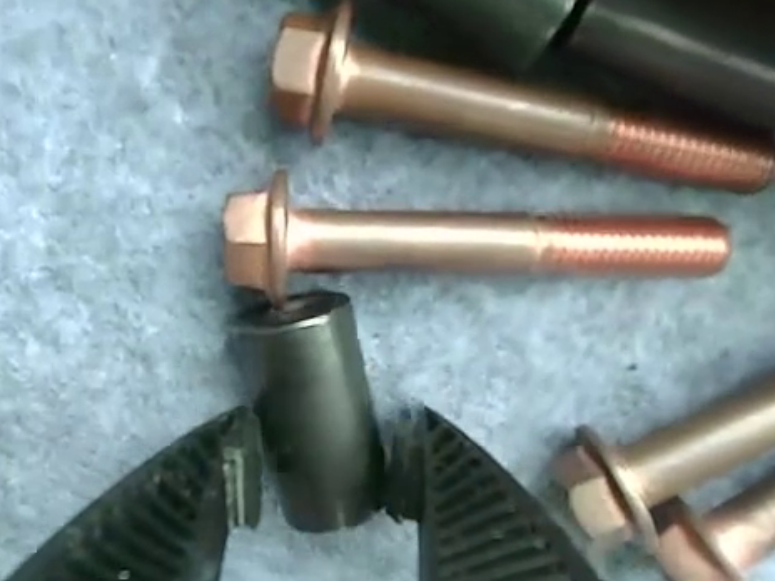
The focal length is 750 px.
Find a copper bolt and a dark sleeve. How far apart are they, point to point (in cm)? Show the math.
Copper bolt: at (471, 244), depth ≈ 10.8 cm
Dark sleeve: at (308, 384), depth ≈ 10.5 cm
Difference in the image plane ≈ 3.1 cm
Depth difference = 10.8 - 10.5 = 0.3 cm
Distance = sqrt(difference in the image plane^2 + depth difference^2) = sqrt(3.1^2 + 0.3^2) = 3.1 cm
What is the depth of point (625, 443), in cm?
12.3
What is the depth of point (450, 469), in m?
0.106
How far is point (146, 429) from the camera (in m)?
0.127
